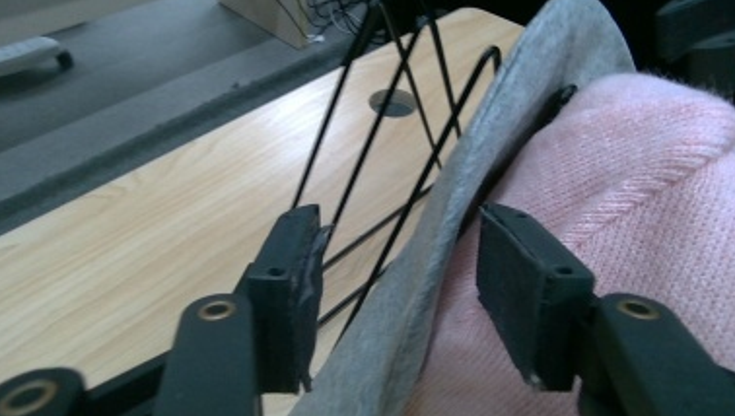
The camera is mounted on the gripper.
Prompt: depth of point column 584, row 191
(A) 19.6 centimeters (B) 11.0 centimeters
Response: (B) 11.0 centimeters

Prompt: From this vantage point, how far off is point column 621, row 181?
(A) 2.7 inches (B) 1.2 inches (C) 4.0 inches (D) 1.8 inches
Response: (C) 4.0 inches

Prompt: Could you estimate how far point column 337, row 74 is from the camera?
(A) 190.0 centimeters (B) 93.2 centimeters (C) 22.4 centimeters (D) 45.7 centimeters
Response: (D) 45.7 centimeters

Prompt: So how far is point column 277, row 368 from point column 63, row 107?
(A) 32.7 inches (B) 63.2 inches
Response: (B) 63.2 inches

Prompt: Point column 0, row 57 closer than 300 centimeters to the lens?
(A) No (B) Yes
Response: (B) Yes

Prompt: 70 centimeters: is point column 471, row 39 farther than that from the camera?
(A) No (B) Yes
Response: (A) No

